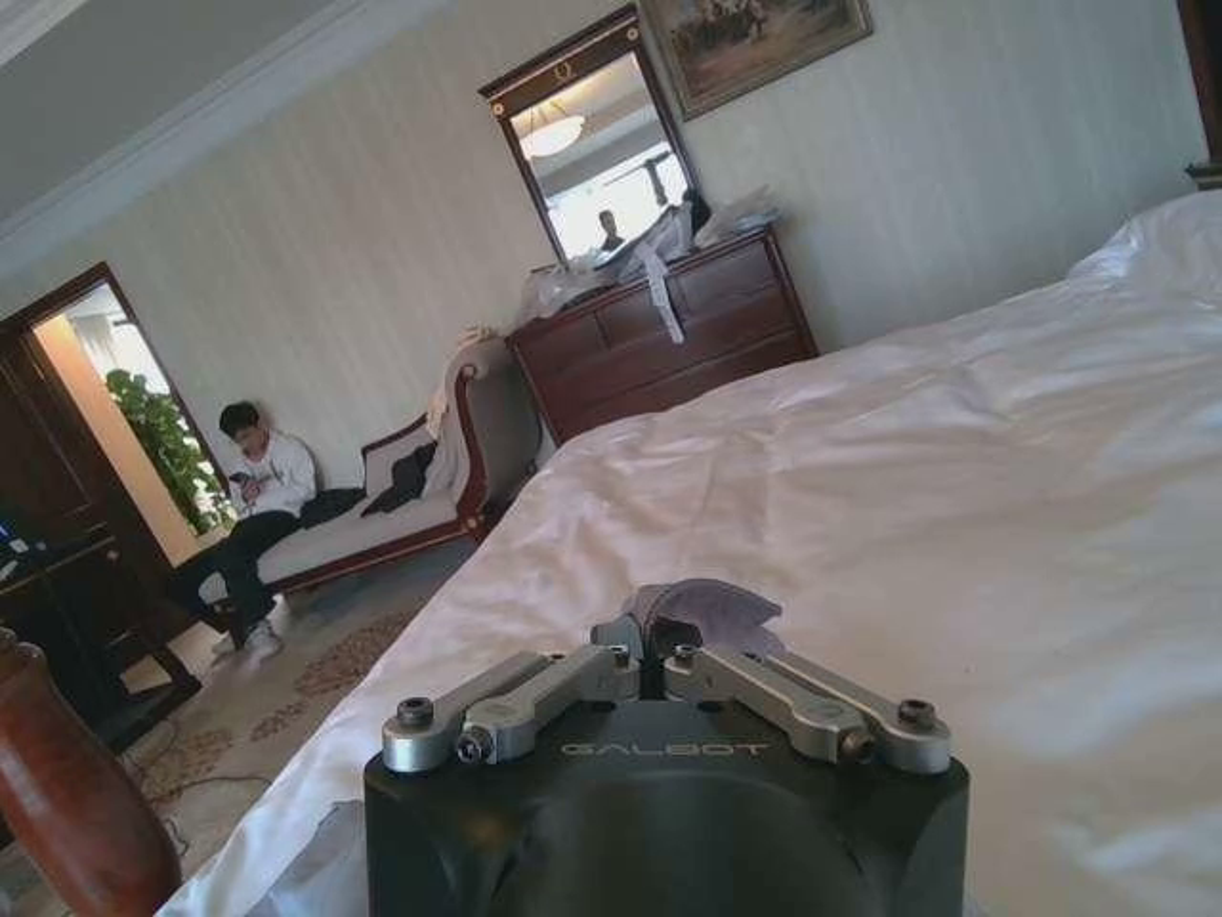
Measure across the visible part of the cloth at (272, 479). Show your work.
Actual span ≈ 44.2 cm
Opposite edges: (271, 432), (274, 511)
Apparent span = √((274 - 271)² + (511 - 432)²) = 79 px
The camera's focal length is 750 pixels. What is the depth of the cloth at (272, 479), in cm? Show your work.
Distance = focal length × actual span / apparent span = 750 × 44.2 / 79 = 419.6 cm
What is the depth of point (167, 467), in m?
5.145
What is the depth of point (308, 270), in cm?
382.7
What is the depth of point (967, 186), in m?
3.050
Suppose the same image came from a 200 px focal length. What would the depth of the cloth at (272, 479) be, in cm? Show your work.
Distance = focal length × actual span / apparent span = 200 × 44.2 / 79 = 111.9 cm
